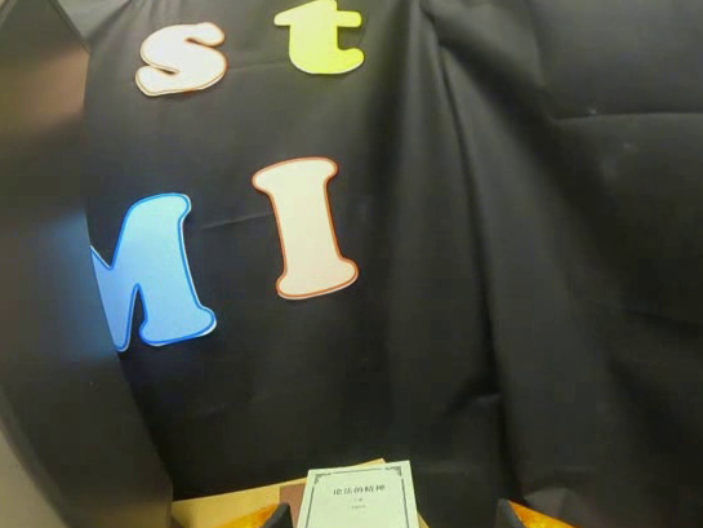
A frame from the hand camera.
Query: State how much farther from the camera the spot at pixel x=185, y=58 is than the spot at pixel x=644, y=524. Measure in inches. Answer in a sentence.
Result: The spot at pixel x=185, y=58 sits deeper in the scene than the spot at pixel x=644, y=524, by 11 inches.
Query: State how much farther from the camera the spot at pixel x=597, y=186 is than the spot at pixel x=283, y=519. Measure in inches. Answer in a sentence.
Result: The spot at pixel x=597, y=186 sits deeper in the scene than the spot at pixel x=283, y=519, by 19 inches.
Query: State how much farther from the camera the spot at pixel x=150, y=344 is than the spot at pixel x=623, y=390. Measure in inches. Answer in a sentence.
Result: The spot at pixel x=150, y=344 sits deeper in the scene than the spot at pixel x=623, y=390, by 5 inches.
